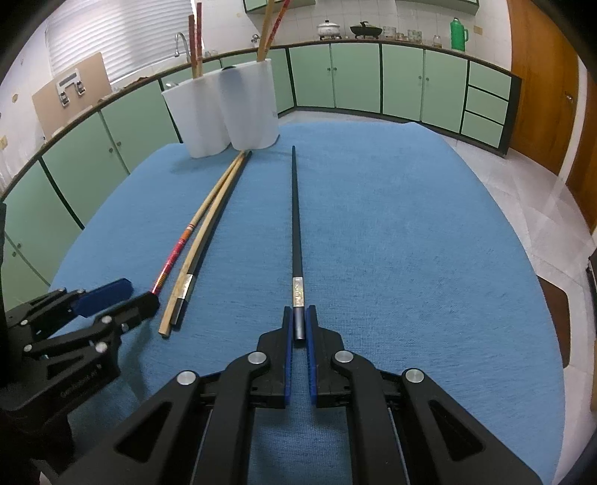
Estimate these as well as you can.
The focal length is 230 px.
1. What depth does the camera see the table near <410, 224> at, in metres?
0.164m
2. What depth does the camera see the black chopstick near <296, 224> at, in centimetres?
17.4cm
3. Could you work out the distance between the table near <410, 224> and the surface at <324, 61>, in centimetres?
222.0cm
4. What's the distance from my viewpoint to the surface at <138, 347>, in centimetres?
12.3cm
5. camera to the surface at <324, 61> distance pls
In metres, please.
1.539m
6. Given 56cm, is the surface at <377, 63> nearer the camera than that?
No
